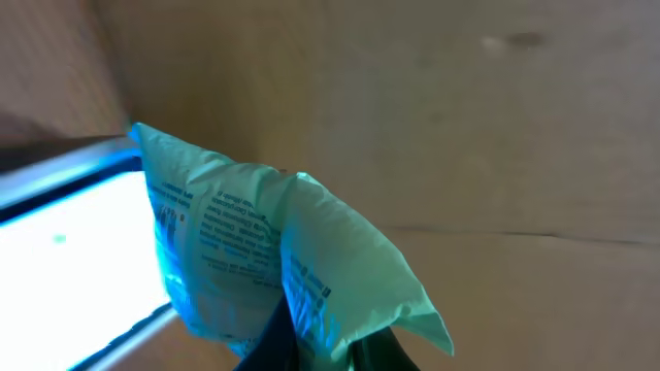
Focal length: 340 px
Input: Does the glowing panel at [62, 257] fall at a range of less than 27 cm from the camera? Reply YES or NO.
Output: YES
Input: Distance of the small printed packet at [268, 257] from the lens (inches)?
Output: Roughly 4.0 in from the viewpoint.
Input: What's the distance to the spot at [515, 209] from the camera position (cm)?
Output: It's roughly 17.3 cm from the lens.
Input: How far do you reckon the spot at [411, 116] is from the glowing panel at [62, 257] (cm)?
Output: It comes to 16.0 cm.
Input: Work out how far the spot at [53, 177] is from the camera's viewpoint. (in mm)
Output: Depth: 111 mm.
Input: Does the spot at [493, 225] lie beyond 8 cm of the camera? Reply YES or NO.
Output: YES
